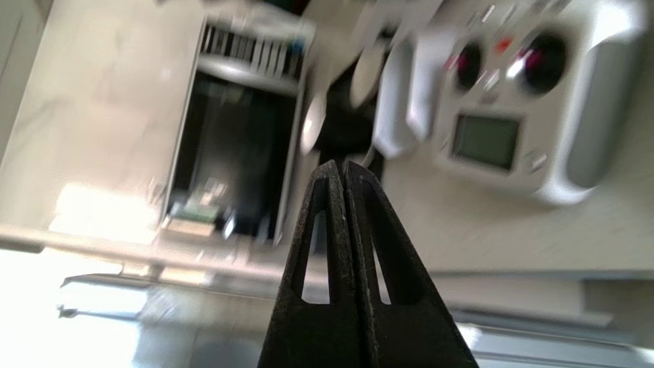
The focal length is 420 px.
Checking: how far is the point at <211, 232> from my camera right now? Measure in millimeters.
approx. 923 millimeters
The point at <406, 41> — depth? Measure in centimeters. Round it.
approx. 53 centimeters
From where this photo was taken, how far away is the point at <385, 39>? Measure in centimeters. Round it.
approx. 62 centimeters
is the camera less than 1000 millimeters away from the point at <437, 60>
yes
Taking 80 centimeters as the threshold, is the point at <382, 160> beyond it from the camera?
no
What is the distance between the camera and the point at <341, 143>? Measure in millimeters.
approx. 669 millimeters
